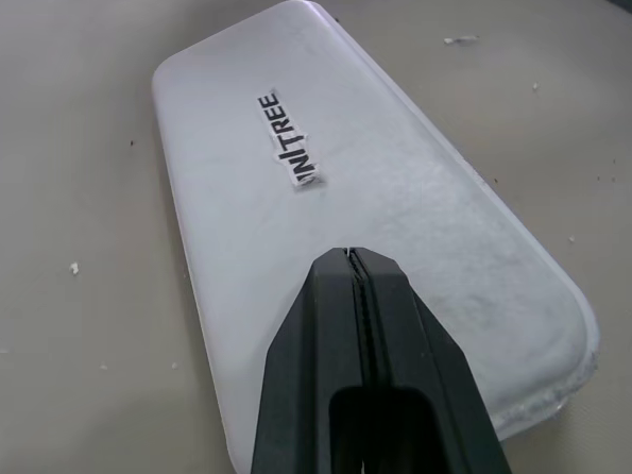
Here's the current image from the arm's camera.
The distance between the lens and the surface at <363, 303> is 0.072 metres.
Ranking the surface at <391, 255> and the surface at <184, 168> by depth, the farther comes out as the surface at <184, 168>.
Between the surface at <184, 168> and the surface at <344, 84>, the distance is 0.062 metres.
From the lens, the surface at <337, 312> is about 0.068 metres away.
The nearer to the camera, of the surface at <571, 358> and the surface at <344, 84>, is the surface at <571, 358>.
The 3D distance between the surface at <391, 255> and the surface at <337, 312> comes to 0.037 metres.
